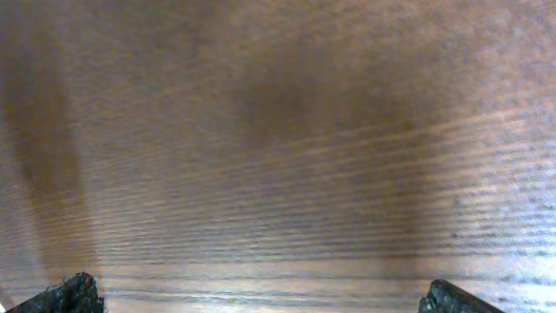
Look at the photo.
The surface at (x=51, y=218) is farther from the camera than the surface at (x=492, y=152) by 2.6 in.
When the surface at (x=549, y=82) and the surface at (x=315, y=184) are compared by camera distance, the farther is the surface at (x=315, y=184).
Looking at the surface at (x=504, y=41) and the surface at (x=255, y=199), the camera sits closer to the surface at (x=504, y=41).
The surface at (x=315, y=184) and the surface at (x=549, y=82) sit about 2.6 in from each other.
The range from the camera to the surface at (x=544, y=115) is 3.5 in.
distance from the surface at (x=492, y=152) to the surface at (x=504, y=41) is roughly 1.1 in
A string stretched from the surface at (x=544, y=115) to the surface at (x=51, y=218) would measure 7.7 in.
